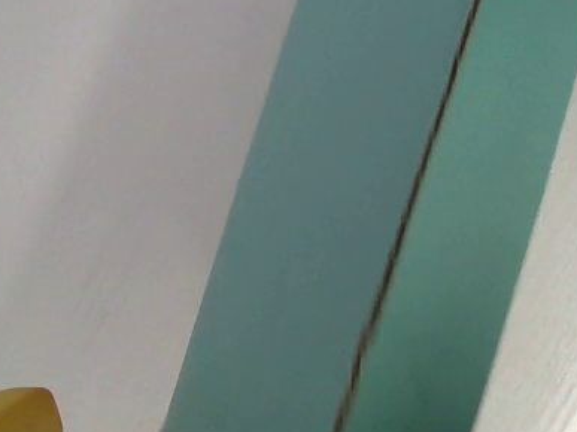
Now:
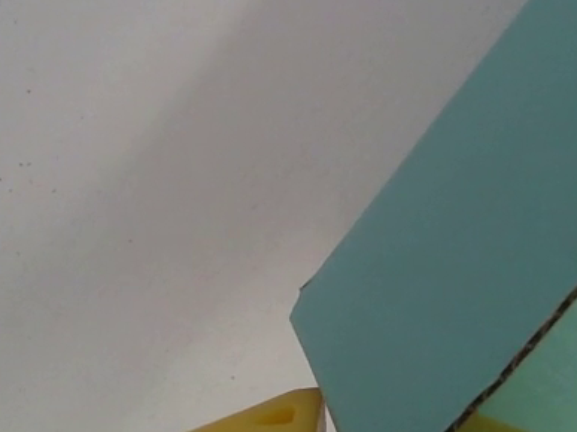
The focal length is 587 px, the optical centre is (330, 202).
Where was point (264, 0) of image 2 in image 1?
[57, 114]
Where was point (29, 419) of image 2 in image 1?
out of view
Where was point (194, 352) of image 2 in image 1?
out of view
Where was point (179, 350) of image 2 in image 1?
out of view
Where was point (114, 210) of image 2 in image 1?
out of view
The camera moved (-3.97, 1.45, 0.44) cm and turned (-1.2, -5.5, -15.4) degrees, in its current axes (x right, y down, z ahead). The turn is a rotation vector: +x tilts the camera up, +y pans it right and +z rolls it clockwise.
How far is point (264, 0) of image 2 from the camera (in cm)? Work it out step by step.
Same point in image 1: (57, 114)
Lens distortion: small
With the camera's turn undone = (57, 114) rotated by (1.2, 5.5, 15.4) degrees = (154, 45)
Parallax in x = 154 − 264 = -110 px
Pixels from centre = 154 − 330 = -176 px
Depth = (focal length × move right − pixels from centre × move ahead) ÷ parallax = (587 × (-3.97) − (-176) × 0.44) ÷ (-110) = (-2330.39 − (-77.44)) ÷ (-110) = -2252.95 ÷ (-110) = 20.5 cm
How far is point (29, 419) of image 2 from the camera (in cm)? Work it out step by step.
Same point in image 1: out of view, so can't triangulate
Depth by eye ≈ 21.1 cm
